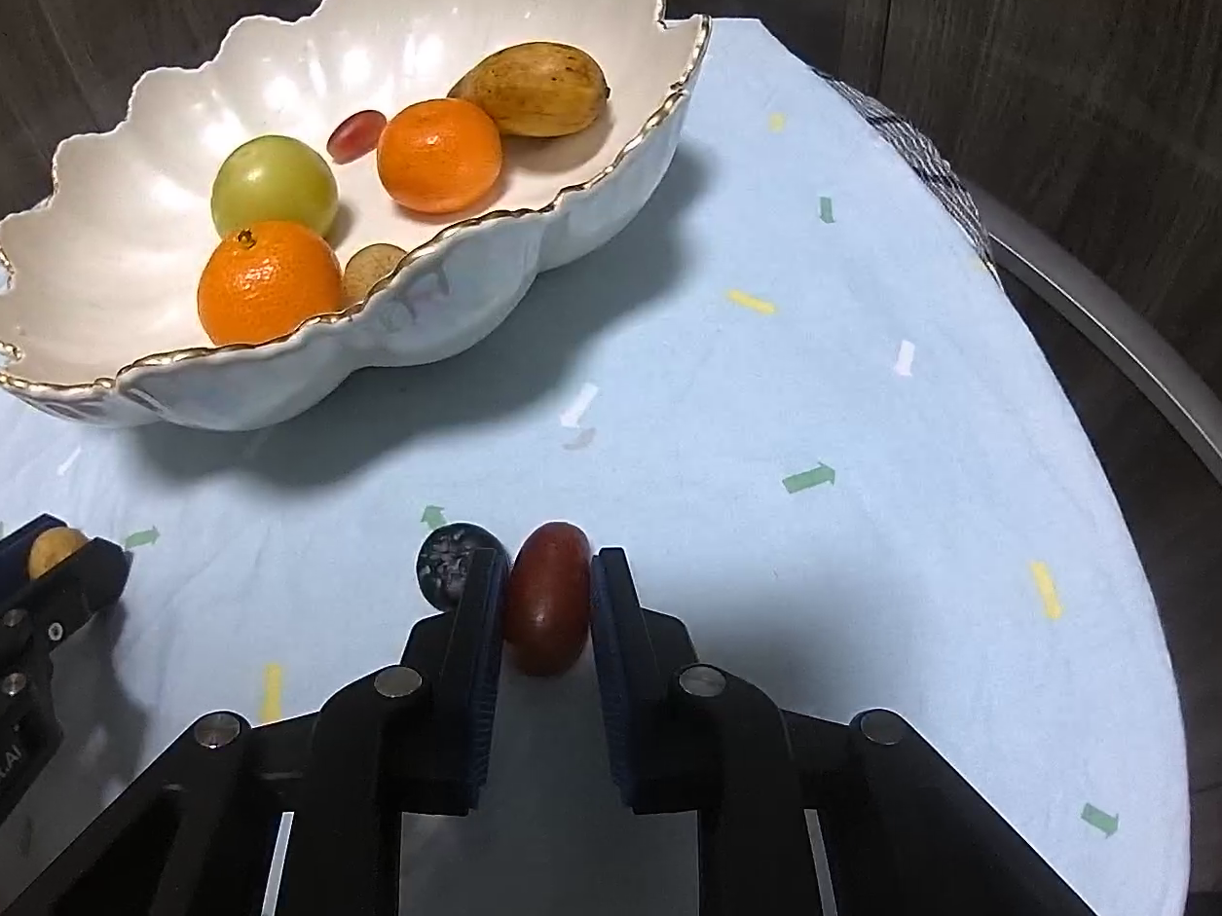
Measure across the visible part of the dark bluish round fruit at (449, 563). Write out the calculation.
Real size: about 2.0 cm
Edge pixels: (421, 588), (488, 532)
Size in the image = sqrt((488 - 421)^2 + (588 - 532)^2) = 87 px
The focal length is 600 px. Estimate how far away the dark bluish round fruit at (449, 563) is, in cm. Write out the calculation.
Distance from the camera = focal length * real size / size in the image = 600 * 2.0 / 87 = 13.8 cm
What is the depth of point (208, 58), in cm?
39.4
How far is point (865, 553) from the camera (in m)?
0.12
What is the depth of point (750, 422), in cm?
15.0
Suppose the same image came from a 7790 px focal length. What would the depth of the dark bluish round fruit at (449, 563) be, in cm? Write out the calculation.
Distance from the camera = focal length * real size / size in the image = 7790 * 2.0 / 87 = 179.1 cm
